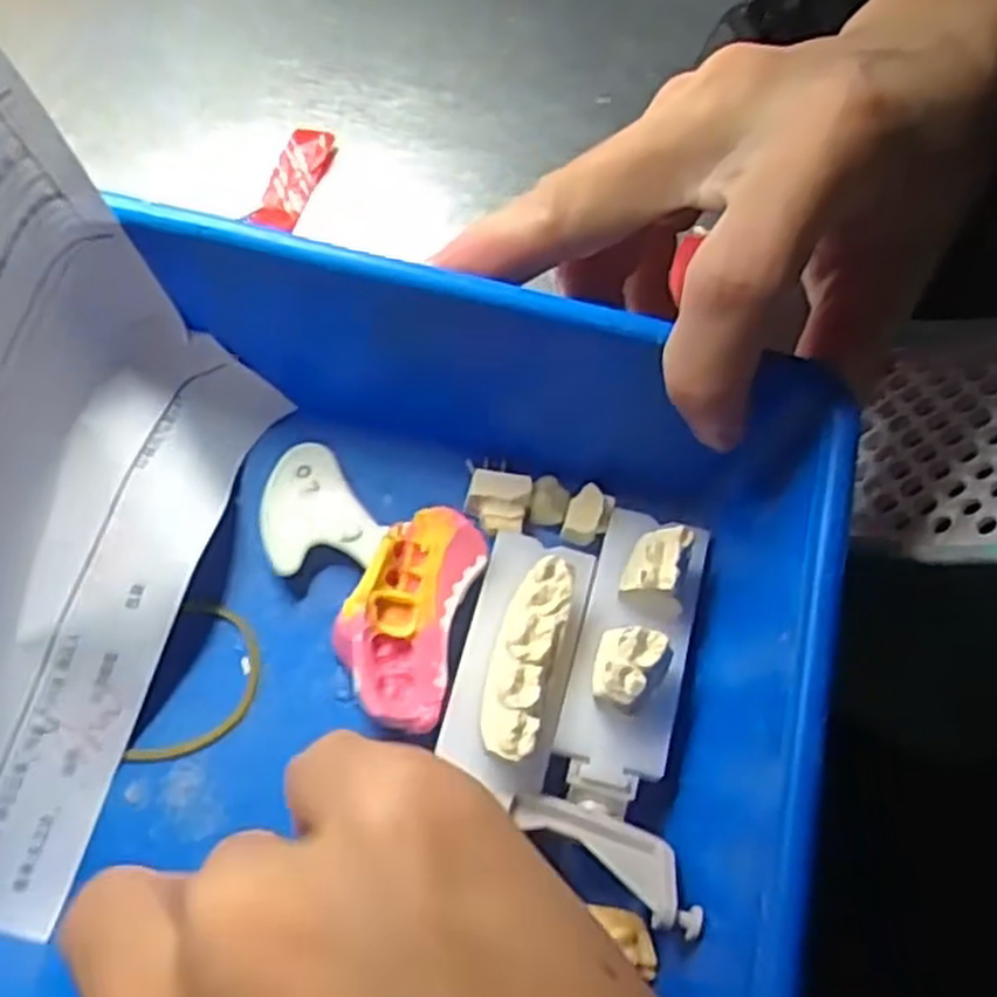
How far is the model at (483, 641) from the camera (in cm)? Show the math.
Edge pixels: (570, 548), (505, 807)
Actual size ≈ 6.0 cm
Apparent size = √((570 - 505)² + (807 - 548)²) = 267 px
Focal length ≈ 930 px
Distance from the camera = focal length × actual size / apparent size = 930 × 6.0 / 267 = 20.9 cm
